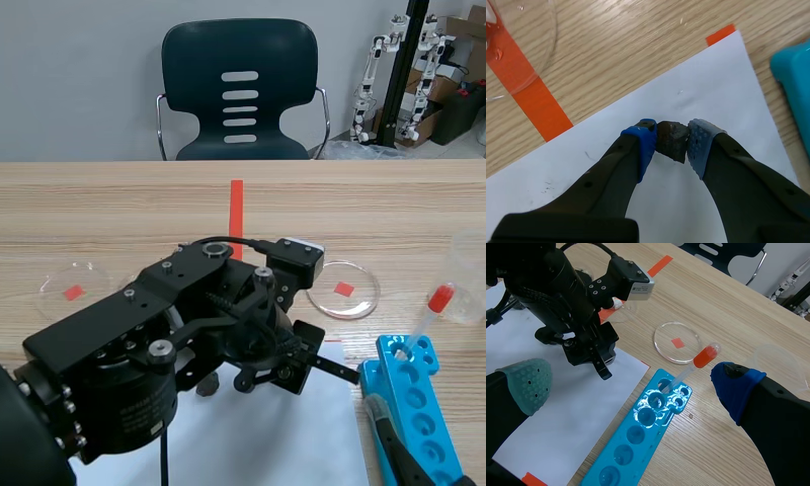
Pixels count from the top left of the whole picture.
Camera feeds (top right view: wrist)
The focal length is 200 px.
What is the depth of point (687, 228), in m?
0.15
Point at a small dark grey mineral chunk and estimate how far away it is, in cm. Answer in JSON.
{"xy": [670, 143], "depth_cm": 14.1}
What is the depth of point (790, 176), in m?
0.14
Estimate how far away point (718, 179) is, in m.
0.11
